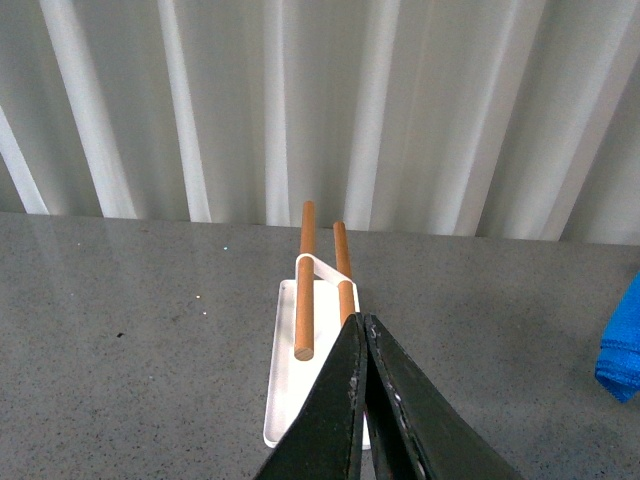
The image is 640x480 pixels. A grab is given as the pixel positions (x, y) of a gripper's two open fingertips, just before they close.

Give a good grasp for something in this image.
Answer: [[292, 264], [358, 266]]

